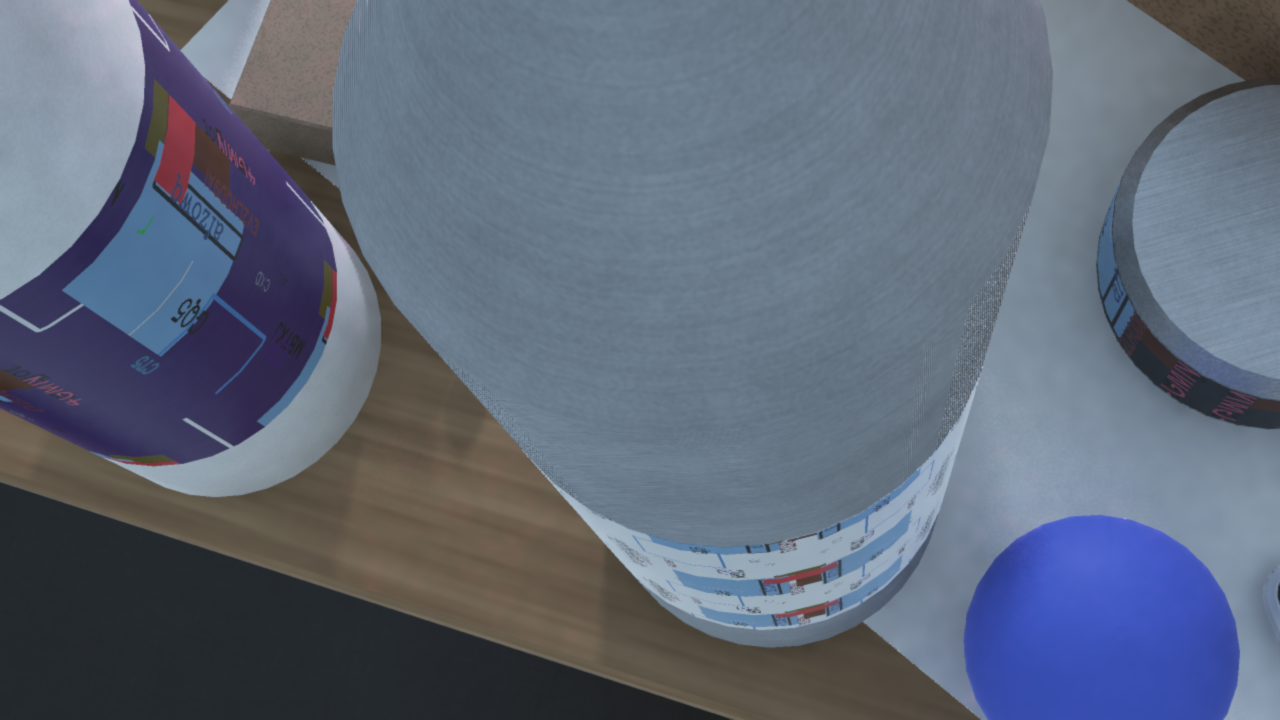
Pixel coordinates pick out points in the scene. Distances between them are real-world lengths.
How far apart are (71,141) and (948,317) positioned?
0.166 metres

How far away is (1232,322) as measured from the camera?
1.214ft

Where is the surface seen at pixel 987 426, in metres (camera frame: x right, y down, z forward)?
(0.091, 0.017, 0.406)

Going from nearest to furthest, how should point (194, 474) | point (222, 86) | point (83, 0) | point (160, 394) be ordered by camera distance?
point (83, 0)
point (160, 394)
point (194, 474)
point (222, 86)

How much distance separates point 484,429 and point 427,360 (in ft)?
0.087

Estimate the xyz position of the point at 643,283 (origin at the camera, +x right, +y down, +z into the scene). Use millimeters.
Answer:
(0, -8, 160)

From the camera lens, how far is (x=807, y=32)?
0.470 ft

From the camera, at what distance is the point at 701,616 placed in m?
0.356

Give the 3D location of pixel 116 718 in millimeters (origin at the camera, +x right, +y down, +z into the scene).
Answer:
(-397, 272, 1174)

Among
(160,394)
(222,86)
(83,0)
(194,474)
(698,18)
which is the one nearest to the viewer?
(698,18)

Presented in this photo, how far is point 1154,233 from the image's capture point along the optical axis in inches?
14.91

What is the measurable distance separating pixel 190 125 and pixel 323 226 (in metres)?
0.093

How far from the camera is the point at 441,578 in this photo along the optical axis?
415mm

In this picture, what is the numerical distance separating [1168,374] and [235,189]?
22.9 centimetres

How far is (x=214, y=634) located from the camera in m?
1.183

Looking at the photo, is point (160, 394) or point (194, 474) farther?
point (194, 474)

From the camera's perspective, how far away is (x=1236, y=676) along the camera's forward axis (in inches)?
13.42

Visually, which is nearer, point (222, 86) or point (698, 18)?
point (698, 18)

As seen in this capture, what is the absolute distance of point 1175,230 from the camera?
0.378 meters

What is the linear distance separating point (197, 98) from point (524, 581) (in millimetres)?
159

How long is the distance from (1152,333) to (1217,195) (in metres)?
0.038

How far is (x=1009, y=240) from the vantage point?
0.580 ft

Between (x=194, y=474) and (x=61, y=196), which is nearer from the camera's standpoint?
(x=61, y=196)
